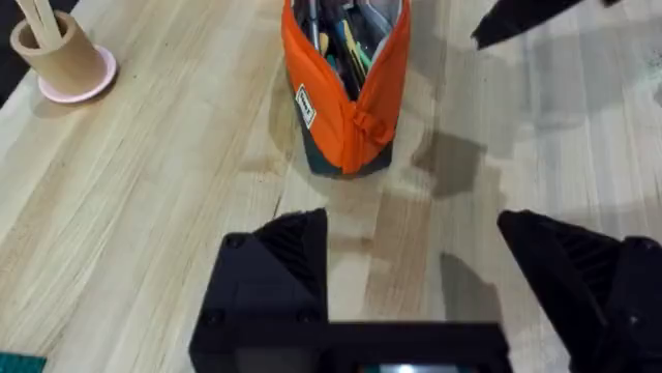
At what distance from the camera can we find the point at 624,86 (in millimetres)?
395

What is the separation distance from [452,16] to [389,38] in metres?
0.203

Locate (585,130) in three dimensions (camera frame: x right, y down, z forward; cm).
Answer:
(25.5, -5.9, 37.1)

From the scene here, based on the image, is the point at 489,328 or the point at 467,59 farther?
the point at 467,59

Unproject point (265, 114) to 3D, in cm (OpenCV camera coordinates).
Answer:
(-6.4, -7.8, 38.6)

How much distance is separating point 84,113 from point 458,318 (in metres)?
0.410

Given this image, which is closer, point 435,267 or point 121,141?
point 435,267

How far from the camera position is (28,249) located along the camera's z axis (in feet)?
1.073

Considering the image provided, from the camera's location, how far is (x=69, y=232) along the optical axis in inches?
13.11

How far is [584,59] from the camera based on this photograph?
41.2cm

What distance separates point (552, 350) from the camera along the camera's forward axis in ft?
0.933

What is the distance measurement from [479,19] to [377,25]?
147 millimetres

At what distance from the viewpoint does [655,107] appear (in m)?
0.382

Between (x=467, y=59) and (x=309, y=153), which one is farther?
(x=467, y=59)

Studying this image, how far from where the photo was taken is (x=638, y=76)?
0.400 meters

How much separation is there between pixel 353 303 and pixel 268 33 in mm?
317

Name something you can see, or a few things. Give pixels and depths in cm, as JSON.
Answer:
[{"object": "bag", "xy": [347, 102], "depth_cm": 28.5}, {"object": "tan cup", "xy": [60, 54], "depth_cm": 35.3}]

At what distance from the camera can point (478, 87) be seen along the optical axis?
1.304 ft
